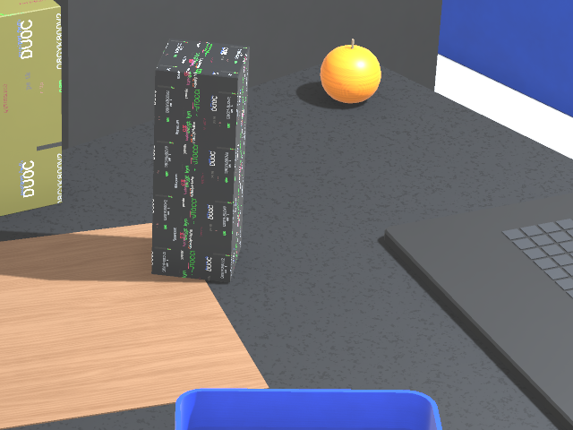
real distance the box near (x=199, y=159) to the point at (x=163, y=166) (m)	0.03
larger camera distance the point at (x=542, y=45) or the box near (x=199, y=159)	point at (x=542, y=45)
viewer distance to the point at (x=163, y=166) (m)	1.81
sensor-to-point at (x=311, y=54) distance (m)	3.43
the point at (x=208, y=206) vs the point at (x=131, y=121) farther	point at (x=131, y=121)
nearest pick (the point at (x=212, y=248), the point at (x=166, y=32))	point at (x=212, y=248)
